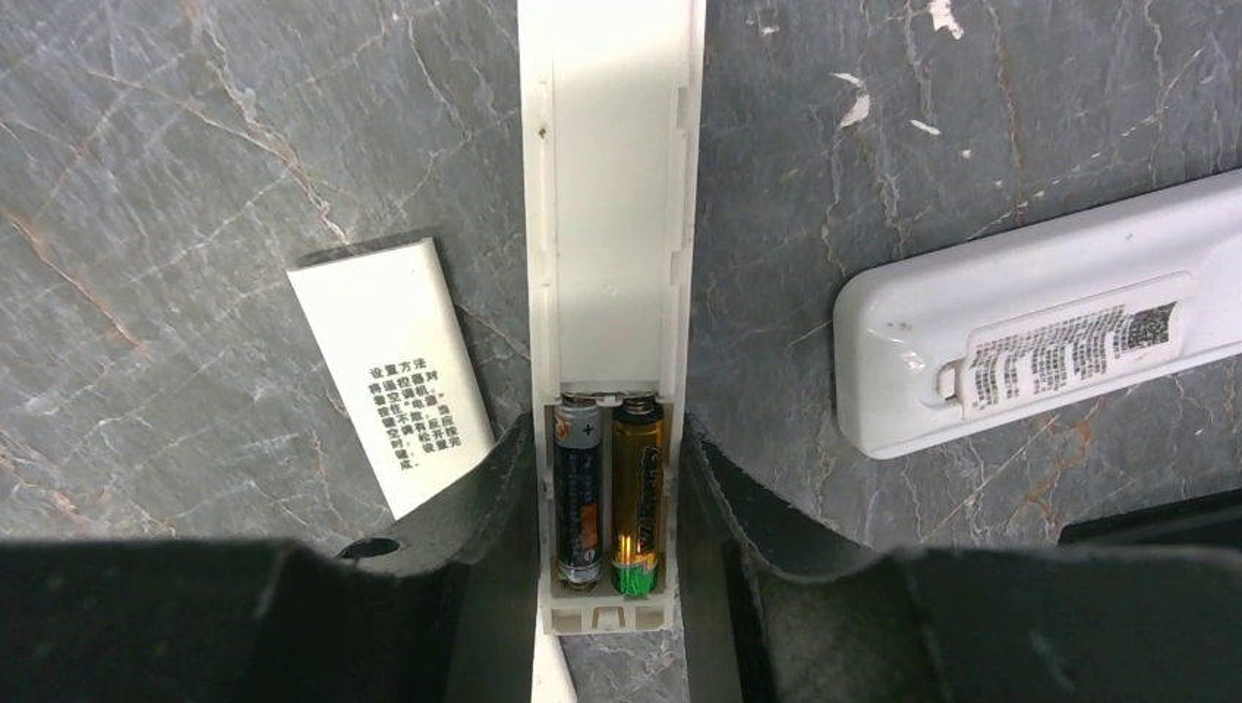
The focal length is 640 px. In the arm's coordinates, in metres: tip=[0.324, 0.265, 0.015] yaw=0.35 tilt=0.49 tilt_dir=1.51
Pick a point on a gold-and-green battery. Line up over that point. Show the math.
Gold-and-green battery: at (640, 443)
Spot straight below the gripper: (611, 424)
Offset right in the image ≈ 0.000 m
Offset up in the image ≈ 0.012 m (measured in the arm's xy plane; from this camera angle, the point appears below the landing spot)
Image right, in the arm's axes = (cos(yaw), sin(yaw)) = (cos(0.35), sin(0.35)) = (0.939, 0.343)
Image up, in the arm's axes = (-sin(yaw), cos(yaw)) = (-0.343, 0.939)
Move = offset right × image right + offset up × image up = 0.000 × (0.939, 0.343) + 0.012 × (-0.343, 0.939) = (-0.004, 0.011) m
Target = tip + move = (0.324, 0.265) + (-0.004, 0.011) = (0.320, 0.276) m
Length of the move = √((-0.004)² + 0.011²) = 0.012 m
Lined up before the move (within 0.02 m)? 0.012 < 0.02, so yes
